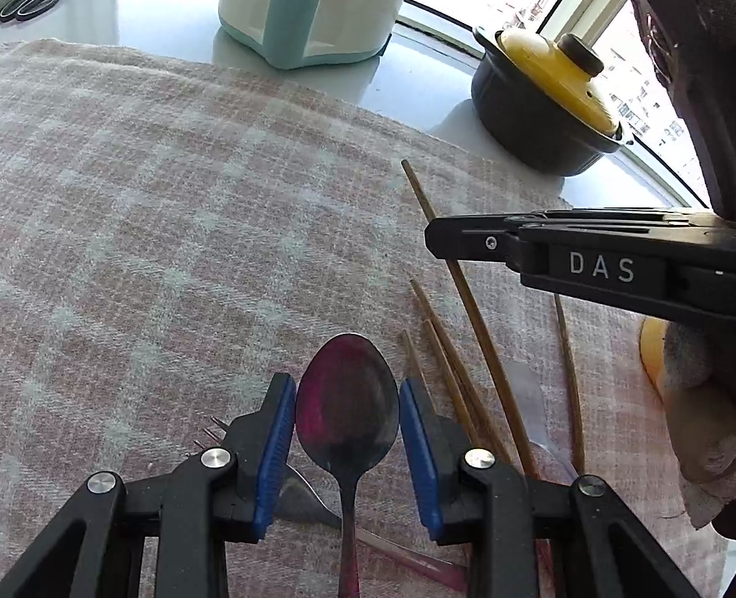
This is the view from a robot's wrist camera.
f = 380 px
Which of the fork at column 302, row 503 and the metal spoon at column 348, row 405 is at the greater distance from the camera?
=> The fork.
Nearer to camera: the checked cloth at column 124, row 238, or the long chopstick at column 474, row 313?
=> The checked cloth.
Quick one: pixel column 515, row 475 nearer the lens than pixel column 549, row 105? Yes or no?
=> Yes.
